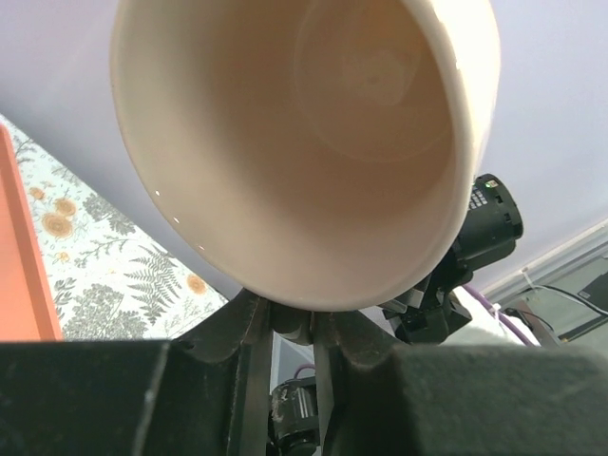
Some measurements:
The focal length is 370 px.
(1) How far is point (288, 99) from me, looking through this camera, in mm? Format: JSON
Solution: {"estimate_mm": 138}
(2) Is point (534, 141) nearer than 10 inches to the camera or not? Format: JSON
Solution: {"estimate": false}
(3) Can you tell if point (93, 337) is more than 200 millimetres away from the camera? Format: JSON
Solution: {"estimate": true}
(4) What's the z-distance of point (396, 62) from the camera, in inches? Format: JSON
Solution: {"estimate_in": 4.8}
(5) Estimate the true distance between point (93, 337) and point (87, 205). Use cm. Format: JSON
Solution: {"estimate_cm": 22.5}
